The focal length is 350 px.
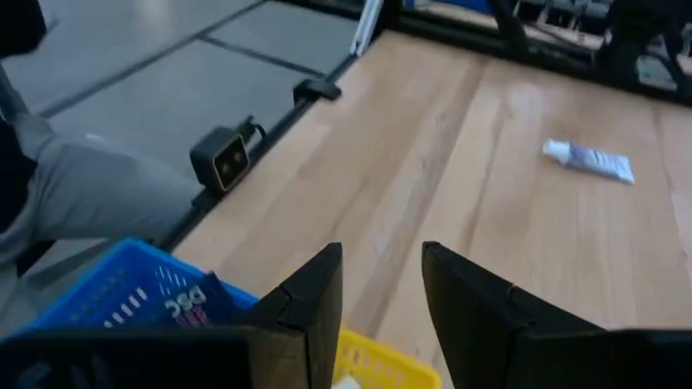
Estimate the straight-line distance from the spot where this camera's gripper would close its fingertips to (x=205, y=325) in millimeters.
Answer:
161

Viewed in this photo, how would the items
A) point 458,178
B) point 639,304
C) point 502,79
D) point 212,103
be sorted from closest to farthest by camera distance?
1. point 639,304
2. point 458,178
3. point 502,79
4. point 212,103

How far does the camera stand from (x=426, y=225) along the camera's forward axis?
1.098 feet

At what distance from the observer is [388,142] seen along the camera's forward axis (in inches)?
16.27

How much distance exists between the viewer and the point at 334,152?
0.40 meters

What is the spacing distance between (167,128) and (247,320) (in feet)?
6.21

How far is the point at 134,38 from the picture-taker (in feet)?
7.49

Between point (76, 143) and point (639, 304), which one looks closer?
point (639, 304)

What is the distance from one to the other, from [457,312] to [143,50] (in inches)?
104.77

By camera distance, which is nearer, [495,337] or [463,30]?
[495,337]

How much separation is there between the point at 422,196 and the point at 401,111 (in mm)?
146

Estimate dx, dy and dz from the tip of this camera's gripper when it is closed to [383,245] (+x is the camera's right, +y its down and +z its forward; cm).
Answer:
(2.1, 2.5, 20.7)

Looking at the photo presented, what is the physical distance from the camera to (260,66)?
84.87 inches

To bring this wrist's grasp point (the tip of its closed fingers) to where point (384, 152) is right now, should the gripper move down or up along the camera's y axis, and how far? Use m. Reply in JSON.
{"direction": "up", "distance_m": 0.069}

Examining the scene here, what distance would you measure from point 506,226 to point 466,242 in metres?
0.05

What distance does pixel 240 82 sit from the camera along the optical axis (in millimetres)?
2021

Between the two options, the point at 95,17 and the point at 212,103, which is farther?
the point at 95,17

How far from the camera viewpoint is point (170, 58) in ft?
7.03

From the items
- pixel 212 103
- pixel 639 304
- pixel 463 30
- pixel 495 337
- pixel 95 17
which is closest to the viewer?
pixel 495 337

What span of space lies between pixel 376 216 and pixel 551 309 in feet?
0.90

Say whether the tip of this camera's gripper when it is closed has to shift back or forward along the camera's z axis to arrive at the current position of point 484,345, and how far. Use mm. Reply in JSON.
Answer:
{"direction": "back", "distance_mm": 42}

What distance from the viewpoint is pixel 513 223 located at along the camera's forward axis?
1.124 ft

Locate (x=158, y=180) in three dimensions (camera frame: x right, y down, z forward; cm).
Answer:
(-35.7, -3.0, 65.7)

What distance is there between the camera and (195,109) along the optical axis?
71.63 inches

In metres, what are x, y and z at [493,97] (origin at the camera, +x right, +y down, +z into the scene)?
(0.205, -0.140, 0.491)

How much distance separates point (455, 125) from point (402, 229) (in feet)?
0.61

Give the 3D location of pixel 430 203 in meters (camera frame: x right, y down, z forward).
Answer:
(0.083, 0.007, 0.353)
